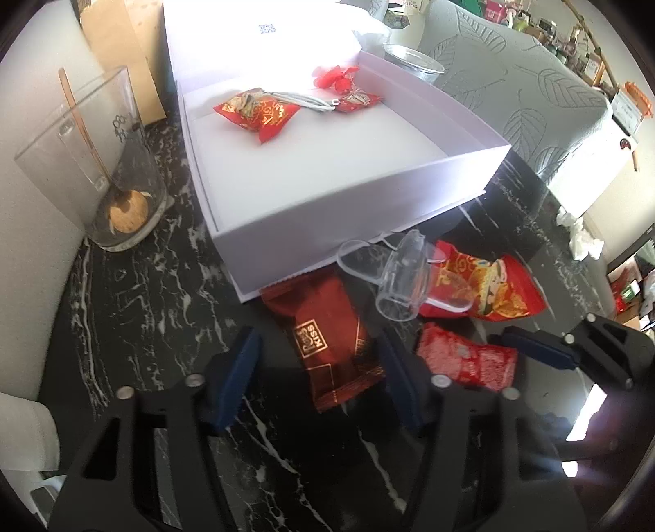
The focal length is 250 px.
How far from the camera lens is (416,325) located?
0.436ft

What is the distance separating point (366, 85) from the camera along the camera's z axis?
254mm

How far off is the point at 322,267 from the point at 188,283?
3.21 inches

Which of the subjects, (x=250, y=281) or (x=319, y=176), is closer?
(x=250, y=281)

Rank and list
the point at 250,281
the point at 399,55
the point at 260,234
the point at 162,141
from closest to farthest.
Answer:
1. the point at 260,234
2. the point at 250,281
3. the point at 162,141
4. the point at 399,55

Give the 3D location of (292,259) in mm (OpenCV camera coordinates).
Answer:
(-13, -2, 124)

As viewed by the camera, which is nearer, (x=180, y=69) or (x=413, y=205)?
(x=413, y=205)

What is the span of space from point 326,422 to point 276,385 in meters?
0.03

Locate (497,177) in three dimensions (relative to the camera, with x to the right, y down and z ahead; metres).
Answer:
(0.192, -0.092, 0.209)

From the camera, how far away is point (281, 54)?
0.661 feet

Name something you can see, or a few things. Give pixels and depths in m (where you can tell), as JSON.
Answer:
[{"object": "small red packet", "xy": [360, 100], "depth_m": 0.240}, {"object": "red snack bag", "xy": [256, 112], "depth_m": 0.180}, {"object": "glass tumbler", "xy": [94, 172]}, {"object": "clear plastic scoop", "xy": [403, 278]}, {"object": "open white gift box", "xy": [352, 213], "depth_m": 0.115}, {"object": "dark red Kiss packet", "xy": [331, 343], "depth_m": 0.115}]

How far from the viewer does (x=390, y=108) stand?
243 millimetres

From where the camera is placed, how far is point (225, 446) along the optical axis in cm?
9.6

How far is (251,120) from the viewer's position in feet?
0.61

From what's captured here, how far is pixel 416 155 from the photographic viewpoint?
0.20 metres

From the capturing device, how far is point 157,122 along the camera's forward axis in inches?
9.00

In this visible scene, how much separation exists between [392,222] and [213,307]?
11.6cm

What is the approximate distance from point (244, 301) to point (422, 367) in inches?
3.75
